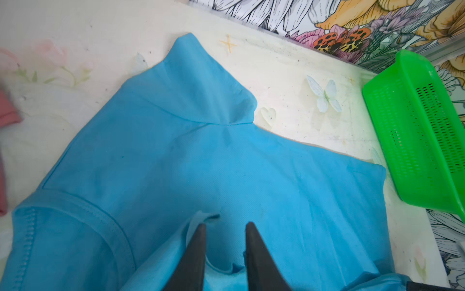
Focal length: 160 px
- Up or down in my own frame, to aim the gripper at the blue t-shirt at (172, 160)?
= down
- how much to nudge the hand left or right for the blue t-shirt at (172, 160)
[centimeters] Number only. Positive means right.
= -6.4
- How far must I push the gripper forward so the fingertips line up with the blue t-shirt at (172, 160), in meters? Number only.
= 0.107
